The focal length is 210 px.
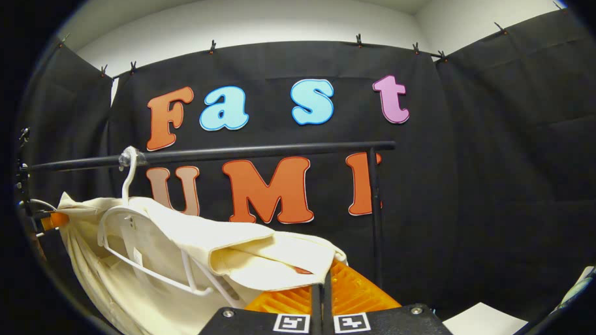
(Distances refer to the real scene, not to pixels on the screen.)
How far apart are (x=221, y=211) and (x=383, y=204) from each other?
0.738 meters

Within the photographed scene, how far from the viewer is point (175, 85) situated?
87.8 cm

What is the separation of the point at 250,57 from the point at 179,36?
0.568 m

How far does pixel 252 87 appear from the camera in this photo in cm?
90.1

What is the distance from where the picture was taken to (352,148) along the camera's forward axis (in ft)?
1.162

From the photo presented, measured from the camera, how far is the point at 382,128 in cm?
89.0

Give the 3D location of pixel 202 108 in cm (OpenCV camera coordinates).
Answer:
(-46.9, -31.8, 89.2)

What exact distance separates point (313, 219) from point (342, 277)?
2.614 feet

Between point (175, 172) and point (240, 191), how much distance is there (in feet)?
1.156

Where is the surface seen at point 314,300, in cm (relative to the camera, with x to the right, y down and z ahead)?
(0.6, 7.4, 8.2)

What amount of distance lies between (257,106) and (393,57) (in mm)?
802

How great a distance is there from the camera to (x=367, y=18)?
3.389 feet

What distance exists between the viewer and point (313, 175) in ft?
2.888

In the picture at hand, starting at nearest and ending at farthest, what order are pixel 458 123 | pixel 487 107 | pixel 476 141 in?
1. pixel 487 107
2. pixel 476 141
3. pixel 458 123

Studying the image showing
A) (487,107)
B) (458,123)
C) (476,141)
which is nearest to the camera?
(487,107)

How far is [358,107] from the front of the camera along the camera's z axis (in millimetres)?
889

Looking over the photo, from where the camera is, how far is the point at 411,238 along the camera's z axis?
2.877 feet

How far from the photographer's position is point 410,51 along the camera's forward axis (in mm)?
930

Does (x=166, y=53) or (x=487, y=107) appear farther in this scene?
(x=166, y=53)

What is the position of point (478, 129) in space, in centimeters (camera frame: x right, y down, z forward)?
(89.1, -21.1, 73.0)

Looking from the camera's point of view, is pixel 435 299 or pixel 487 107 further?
pixel 435 299

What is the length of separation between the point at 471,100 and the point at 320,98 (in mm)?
803

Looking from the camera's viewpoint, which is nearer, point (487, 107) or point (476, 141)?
point (487, 107)
